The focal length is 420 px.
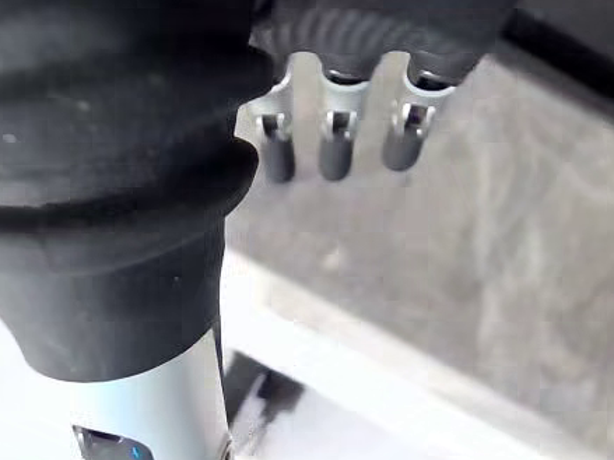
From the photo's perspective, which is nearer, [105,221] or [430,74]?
[105,221]

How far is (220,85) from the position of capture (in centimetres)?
5.3

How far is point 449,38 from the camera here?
9.6cm

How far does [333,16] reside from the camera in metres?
0.088

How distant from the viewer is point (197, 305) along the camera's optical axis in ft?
0.235

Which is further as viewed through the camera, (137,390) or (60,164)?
(137,390)

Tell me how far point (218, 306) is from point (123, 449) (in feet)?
0.094

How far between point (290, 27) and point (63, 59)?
0.060m

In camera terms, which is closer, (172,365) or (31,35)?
(31,35)

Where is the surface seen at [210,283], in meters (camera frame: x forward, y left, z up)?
(0.073, 0.017, -0.009)

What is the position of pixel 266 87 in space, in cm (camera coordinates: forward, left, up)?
(6.5, 0.6, 2.2)

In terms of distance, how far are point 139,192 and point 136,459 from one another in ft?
0.169

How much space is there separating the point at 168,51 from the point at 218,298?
0.045m

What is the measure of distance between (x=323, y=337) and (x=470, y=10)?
0.122m

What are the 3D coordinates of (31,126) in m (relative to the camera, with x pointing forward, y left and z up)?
(0.044, 0.028, 0.010)

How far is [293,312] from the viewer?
0.547 feet

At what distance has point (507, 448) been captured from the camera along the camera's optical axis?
161 millimetres

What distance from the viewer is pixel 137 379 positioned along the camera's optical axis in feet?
0.228

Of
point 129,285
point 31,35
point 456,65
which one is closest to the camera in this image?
point 31,35

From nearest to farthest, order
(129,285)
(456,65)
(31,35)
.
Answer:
(31,35)
(129,285)
(456,65)

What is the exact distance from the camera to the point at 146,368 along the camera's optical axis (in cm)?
7.0

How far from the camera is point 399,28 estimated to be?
9.4 cm
